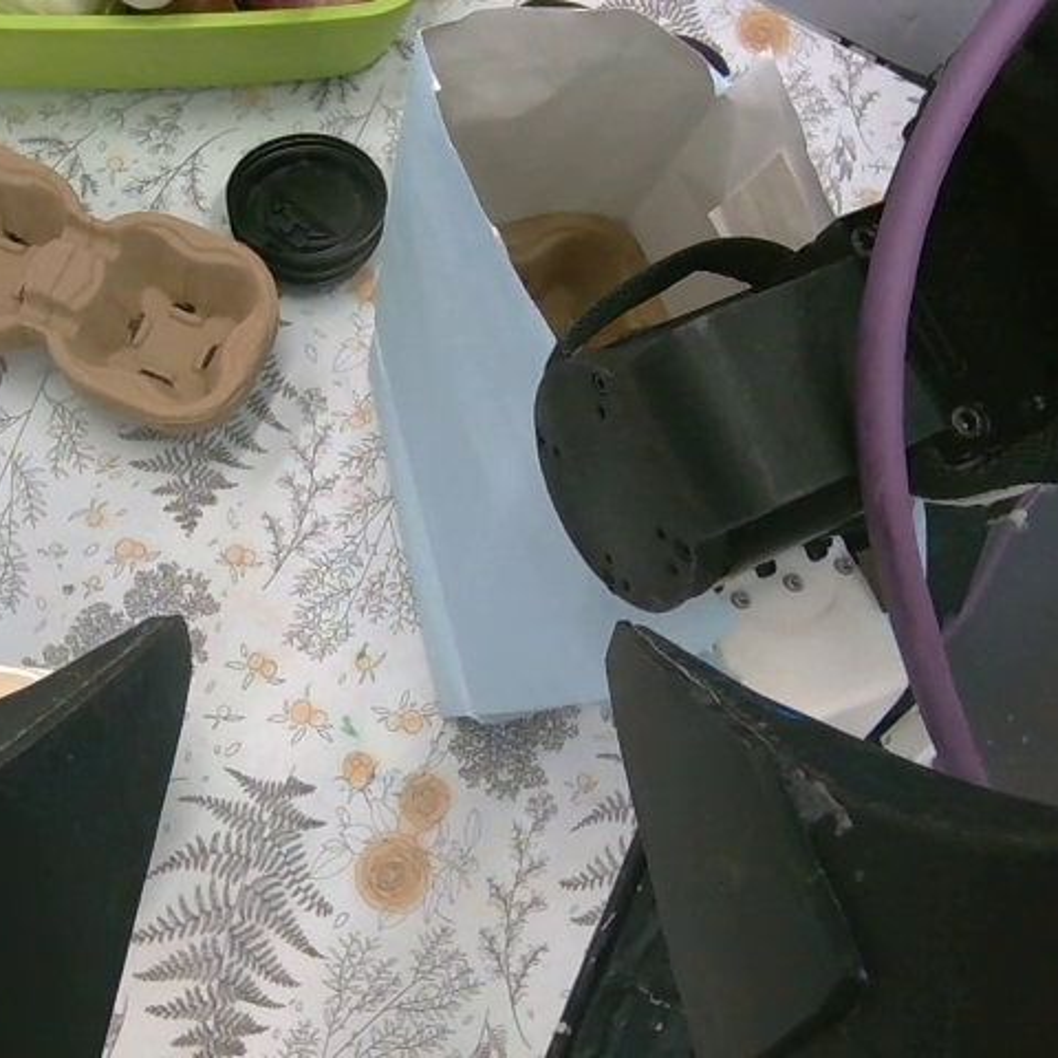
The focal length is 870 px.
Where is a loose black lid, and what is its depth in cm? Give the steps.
Pixel: (307, 210)
Edges: (254, 149), (366, 262)
Size in pixels = √((366 - 254)² + (262 - 149)²) = 159 px
Real size ≈ 9.7 cm
Depth = focal length · real size / size in pixels = 870 · 9.7 / 159 = 53.1 cm
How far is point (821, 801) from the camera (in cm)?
7.5
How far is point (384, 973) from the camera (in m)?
0.450
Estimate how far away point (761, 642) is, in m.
0.270
